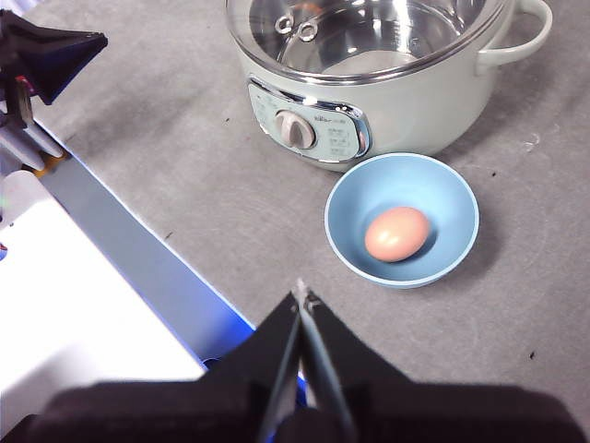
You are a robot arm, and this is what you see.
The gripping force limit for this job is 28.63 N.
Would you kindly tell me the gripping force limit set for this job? 28.63 N
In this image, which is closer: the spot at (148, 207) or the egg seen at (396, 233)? The egg seen at (396, 233).
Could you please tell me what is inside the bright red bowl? The bowl is blue; it holds an egg.
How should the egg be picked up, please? Gently, with a light grip.
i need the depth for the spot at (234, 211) 16.9 inches.
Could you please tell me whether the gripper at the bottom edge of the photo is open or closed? The gripper looks closed, with its fingertips together.
